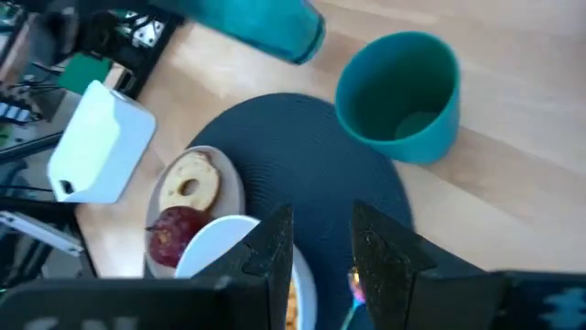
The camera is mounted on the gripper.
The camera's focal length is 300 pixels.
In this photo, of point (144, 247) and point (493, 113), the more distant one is point (144, 247).
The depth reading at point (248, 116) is 402 millimeters.
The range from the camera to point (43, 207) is 597 millimeters.
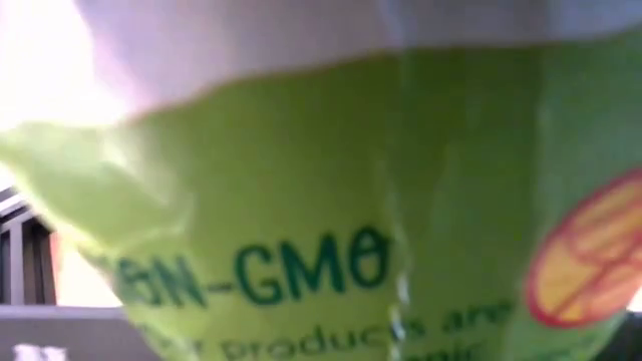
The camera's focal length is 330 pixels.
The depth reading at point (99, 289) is 181 millimeters.
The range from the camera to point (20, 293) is 170 millimeters.
